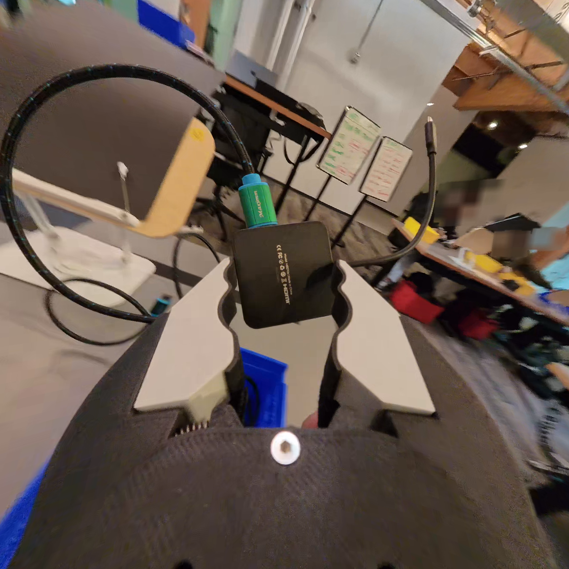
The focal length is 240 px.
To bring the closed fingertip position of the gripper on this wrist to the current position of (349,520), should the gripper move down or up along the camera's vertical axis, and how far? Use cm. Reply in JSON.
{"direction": "down", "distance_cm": 5.5}

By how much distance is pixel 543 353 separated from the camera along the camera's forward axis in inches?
126.26

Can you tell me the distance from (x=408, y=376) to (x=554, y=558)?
223.1cm

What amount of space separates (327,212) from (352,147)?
3.286m

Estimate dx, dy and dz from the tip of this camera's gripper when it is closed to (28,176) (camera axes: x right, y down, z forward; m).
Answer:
(-0.371, -0.142, 0.193)

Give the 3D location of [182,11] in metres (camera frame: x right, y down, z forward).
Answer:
(-0.526, -1.414, 1.236)

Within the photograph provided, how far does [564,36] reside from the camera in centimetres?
220.8

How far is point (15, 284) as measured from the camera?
15.69 inches

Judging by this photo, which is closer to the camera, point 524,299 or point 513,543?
point 513,543

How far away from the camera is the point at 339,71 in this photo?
3.566m

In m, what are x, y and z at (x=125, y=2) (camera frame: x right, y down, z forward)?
(-1.917, -3.403, 2.878)

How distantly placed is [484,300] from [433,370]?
3.456 meters

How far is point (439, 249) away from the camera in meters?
2.277

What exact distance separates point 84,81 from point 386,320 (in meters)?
0.214

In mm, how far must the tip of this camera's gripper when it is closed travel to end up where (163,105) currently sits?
466

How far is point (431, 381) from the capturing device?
0.068 metres

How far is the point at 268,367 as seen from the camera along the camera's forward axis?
0.382 m

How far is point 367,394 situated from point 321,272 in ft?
0.304

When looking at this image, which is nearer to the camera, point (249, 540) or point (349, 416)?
point (249, 540)

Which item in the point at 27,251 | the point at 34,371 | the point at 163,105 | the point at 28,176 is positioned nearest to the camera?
the point at 27,251

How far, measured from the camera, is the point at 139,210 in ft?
1.286

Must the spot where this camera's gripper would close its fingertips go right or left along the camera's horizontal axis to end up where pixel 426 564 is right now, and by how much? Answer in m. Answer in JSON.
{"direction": "right", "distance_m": 0.021}

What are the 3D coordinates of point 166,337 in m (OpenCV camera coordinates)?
(-0.040, 0.018, 0.080)

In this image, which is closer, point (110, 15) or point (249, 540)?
point (249, 540)

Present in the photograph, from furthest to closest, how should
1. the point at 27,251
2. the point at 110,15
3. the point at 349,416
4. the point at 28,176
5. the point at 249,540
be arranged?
the point at 110,15 → the point at 28,176 → the point at 27,251 → the point at 349,416 → the point at 249,540

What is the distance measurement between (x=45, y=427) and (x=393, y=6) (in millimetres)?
5162

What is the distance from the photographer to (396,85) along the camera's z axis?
3658mm
